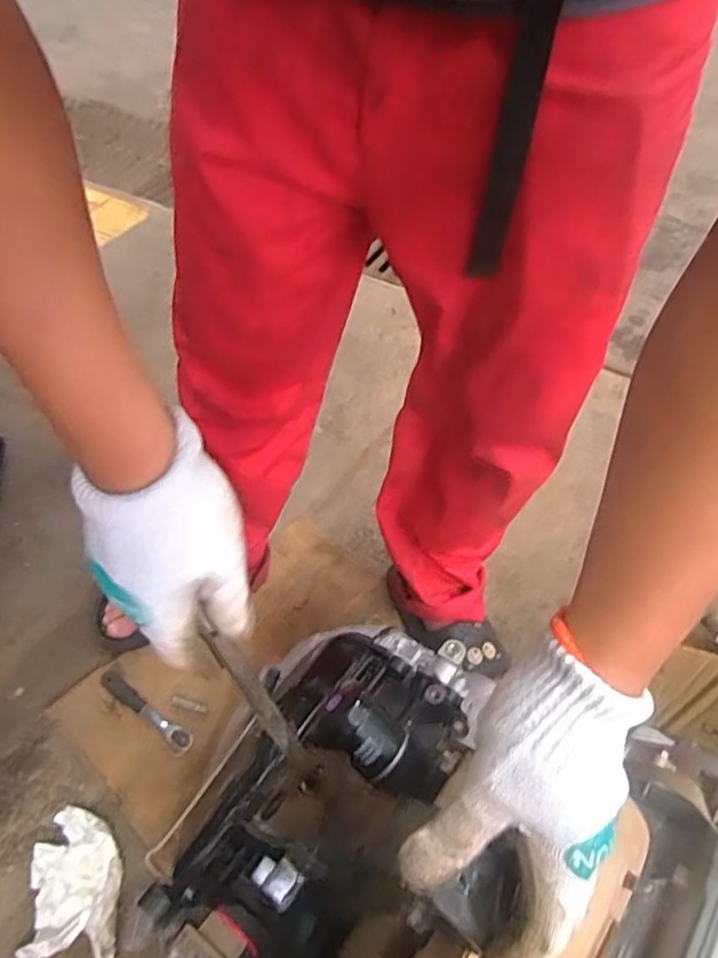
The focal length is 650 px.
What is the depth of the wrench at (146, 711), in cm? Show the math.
Opposite edges: (102, 674), (190, 747)
Actual size across the line of sight ~ 15.1 cm
Apparent size = sqrt((190 - 102)**2 + (747 - 674)**2) = 114 px
Depth = focal length * actual size / apparent size = 650 * 15.1 / 114 = 86.1 cm
